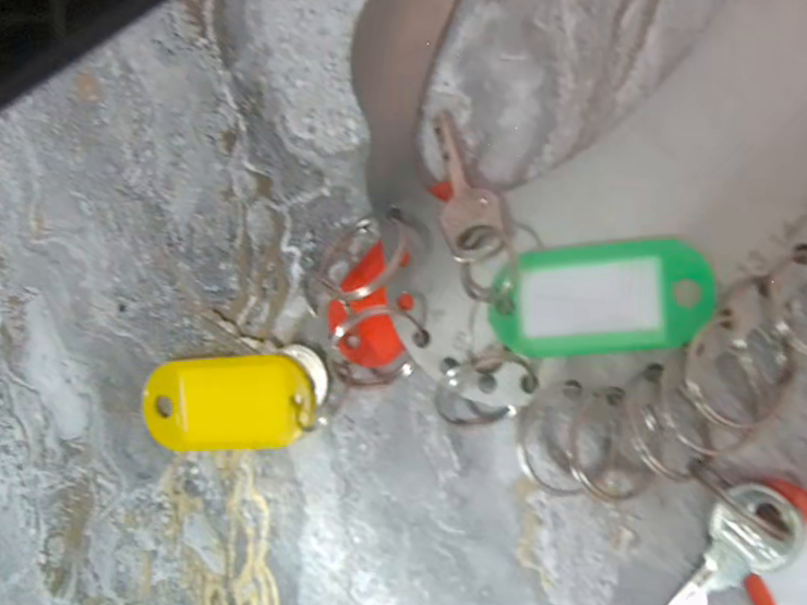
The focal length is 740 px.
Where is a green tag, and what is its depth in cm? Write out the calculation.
Location: (611, 298)
Edge pixels: (491, 308), (716, 289)
Span in pixels = √((716 − 491)² + (308 − 289)²) = 226 px
Physical span ≈ 4.9 cm
Distance = focal length × physical span ÷ span in pixels = 740 × 4.9 ÷ 226 = 16.0 cm
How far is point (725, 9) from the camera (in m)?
0.162
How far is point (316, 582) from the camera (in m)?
0.184
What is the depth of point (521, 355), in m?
0.172
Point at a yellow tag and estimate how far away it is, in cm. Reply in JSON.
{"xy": [240, 402], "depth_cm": 18.5}
